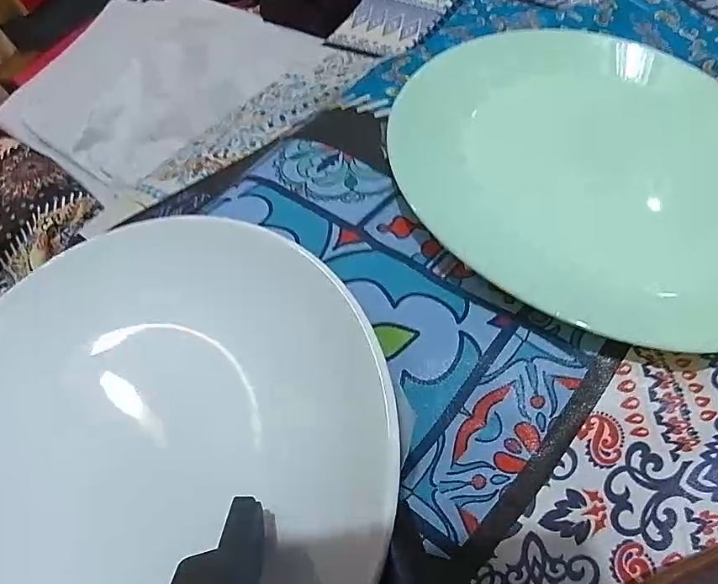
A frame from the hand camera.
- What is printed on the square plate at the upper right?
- That plate is round and plain.
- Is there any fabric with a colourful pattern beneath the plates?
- Yes, colourful patterned fabric is visible beneath the plates.
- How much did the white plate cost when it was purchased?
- The price of the white plate cannot be determined from the photo.
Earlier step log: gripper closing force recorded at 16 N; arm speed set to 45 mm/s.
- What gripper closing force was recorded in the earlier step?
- The recorded gripper closing force was 16 N.
- What is the distance between the camera and the patterned cloth at <708, 439>? Roughly is fine.
- 12 cm
